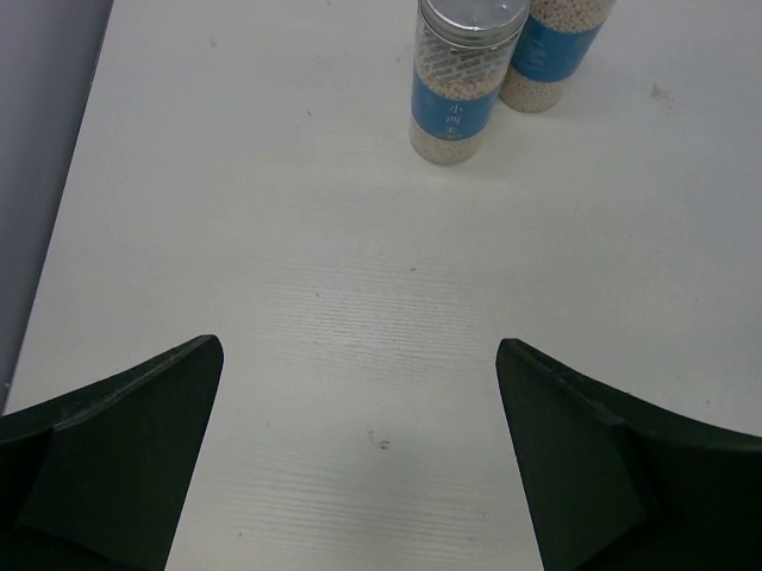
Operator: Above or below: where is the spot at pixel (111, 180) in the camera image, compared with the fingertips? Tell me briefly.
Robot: The spot at pixel (111, 180) appears above the fingertips in the camera image.
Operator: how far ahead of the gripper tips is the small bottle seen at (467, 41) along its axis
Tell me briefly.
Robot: Around 16.3 centimetres forward.
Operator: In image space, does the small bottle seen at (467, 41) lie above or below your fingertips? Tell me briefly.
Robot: The small bottle seen at (467, 41) appears above the fingertips in the photo.
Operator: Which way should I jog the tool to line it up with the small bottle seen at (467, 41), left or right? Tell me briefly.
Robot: Right, no doubt.
